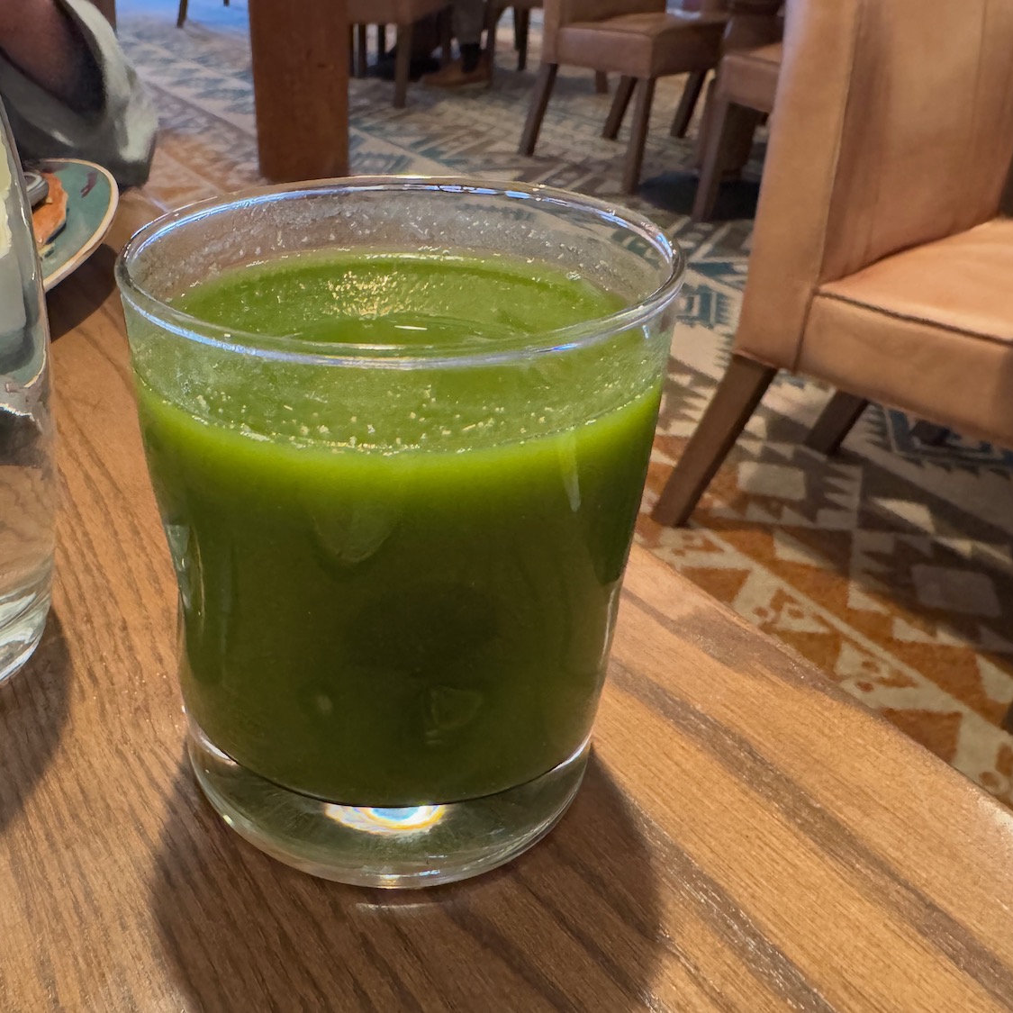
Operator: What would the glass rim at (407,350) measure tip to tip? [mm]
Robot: Around 79 millimeters
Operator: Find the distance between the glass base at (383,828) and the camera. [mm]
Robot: Around 228 millimeters
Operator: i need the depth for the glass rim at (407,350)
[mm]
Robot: Around 188 millimeters
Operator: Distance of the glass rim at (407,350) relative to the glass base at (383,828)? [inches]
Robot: Around 3.3 inches
